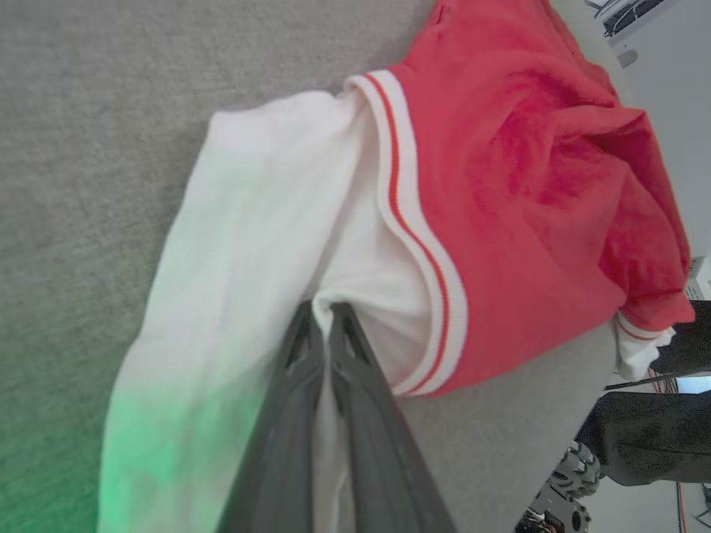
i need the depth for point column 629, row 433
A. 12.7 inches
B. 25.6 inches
B

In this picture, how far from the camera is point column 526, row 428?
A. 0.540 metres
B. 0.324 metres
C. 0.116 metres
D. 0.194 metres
D

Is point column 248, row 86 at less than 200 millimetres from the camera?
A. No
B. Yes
B

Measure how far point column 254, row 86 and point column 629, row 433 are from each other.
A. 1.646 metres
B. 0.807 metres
B

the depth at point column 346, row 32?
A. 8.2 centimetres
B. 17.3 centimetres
B

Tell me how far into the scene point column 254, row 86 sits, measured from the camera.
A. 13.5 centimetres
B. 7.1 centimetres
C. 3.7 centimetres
A

